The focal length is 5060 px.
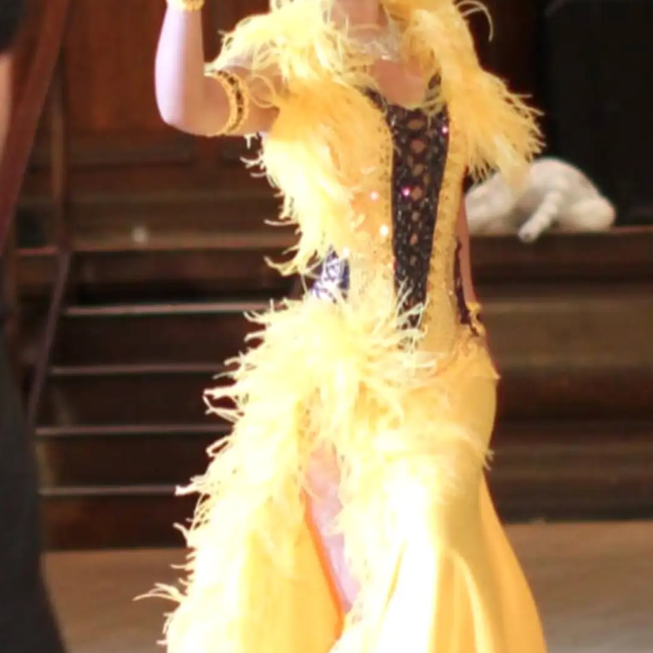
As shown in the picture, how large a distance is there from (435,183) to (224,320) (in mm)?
10028

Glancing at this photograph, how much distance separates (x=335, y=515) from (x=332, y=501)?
1.0 inches

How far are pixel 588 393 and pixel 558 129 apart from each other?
262cm

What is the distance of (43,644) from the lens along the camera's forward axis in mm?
3840

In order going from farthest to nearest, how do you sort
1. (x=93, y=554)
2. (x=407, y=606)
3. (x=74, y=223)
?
(x=74, y=223), (x=93, y=554), (x=407, y=606)

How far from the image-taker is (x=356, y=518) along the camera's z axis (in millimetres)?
7369

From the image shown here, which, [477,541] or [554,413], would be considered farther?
[554,413]

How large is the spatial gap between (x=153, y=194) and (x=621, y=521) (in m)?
4.86

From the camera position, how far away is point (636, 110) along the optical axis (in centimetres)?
1853

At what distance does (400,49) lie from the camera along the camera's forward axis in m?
7.66

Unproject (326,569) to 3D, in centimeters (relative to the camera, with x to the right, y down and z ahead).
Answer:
(0, 37, 760)

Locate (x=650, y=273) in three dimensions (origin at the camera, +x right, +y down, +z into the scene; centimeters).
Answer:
(108, -18, 1682)

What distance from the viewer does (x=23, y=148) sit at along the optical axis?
16.6 metres

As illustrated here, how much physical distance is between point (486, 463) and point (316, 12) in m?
0.71

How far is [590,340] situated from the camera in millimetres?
16591

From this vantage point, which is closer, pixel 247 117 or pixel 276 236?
pixel 247 117

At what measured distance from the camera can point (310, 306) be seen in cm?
760

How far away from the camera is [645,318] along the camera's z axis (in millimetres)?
16609

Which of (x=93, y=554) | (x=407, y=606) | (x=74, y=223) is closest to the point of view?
(x=407, y=606)

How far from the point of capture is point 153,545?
16423 millimetres

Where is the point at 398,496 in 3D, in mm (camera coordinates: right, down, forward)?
(103, 243, 7249)

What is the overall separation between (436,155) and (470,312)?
0.24m

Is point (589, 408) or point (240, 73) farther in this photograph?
point (589, 408)
